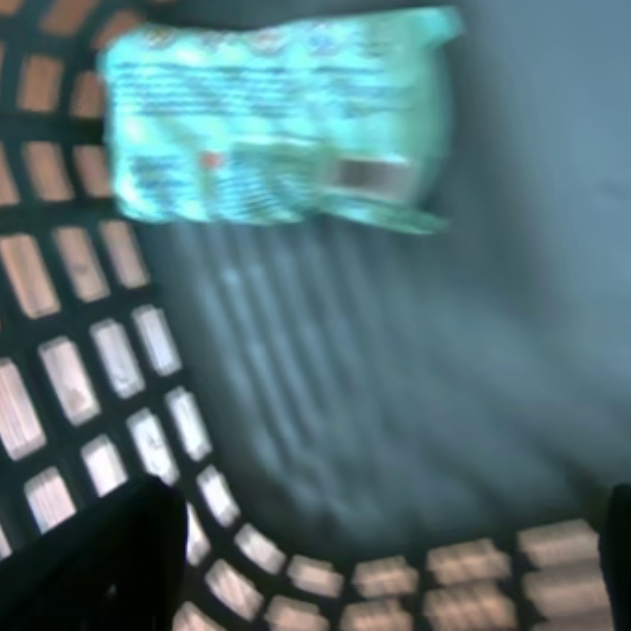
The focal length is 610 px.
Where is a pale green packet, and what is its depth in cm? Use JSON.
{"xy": [279, 123], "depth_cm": 21.3}
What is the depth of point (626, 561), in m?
0.088
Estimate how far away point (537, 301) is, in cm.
23.4
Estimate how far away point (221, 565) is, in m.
0.225
